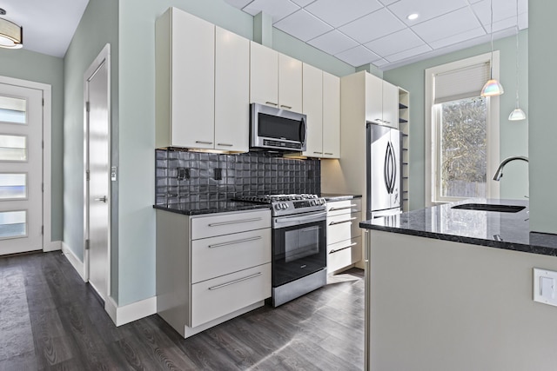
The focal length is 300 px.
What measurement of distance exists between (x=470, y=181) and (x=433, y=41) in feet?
6.45

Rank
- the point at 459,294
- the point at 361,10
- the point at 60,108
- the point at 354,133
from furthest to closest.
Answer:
the point at 60,108 → the point at 354,133 → the point at 361,10 → the point at 459,294

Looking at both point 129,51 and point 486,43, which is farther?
point 486,43

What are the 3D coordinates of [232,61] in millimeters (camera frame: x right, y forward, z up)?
(-406, 2643, 1107)

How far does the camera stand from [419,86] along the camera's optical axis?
460 centimetres

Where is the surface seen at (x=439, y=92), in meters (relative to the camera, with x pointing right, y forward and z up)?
(2.39, 4.41, 1.38)

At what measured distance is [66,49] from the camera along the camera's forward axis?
4.25 m

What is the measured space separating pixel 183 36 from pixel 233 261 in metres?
1.78

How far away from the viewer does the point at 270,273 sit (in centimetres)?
253

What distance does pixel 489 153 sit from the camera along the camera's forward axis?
3.90 meters

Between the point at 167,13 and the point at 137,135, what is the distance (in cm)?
98

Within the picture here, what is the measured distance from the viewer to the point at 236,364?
5.83 ft

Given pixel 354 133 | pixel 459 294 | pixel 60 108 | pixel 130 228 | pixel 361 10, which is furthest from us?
pixel 60 108

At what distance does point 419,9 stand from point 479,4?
0.60 metres

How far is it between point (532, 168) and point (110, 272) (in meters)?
2.77

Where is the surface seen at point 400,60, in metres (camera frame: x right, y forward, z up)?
(1.87, 4.54, 1.92)

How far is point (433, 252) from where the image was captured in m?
1.15

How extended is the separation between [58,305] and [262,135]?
2.36 metres

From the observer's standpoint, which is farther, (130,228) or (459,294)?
(130,228)

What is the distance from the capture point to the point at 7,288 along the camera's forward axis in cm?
296

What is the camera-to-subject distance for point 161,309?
238 centimetres

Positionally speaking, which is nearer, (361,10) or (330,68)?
(361,10)

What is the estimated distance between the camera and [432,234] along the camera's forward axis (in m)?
1.13
